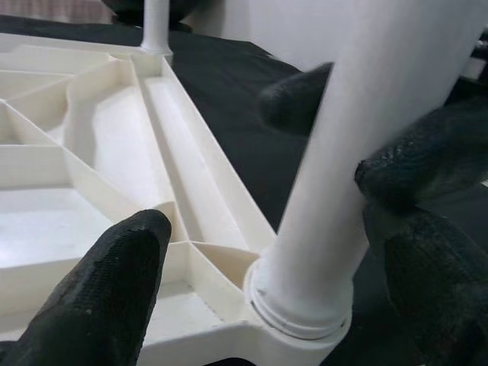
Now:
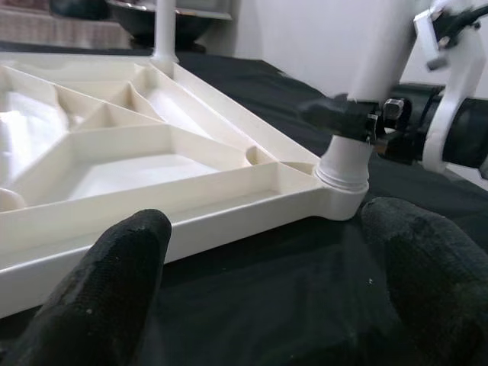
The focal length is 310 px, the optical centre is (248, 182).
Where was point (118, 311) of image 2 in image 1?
on the gripper
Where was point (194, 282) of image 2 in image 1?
out of view
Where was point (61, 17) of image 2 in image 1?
out of view
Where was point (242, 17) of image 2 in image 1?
out of view
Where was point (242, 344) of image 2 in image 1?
out of view
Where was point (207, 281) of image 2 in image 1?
out of view
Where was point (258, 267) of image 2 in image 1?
out of view
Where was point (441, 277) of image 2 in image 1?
on the gripper
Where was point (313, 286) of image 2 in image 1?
out of view
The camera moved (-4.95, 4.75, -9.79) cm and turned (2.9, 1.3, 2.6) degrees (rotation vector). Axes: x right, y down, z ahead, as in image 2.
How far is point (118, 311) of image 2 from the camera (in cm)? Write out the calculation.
In image 1: it moves with the camera, so can't triangulate
Estimated depth ≈ 6.4 cm
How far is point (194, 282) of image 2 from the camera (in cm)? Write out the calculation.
In image 1: out of view, so can't triangulate
Estimated depth ≈ 21.1 cm
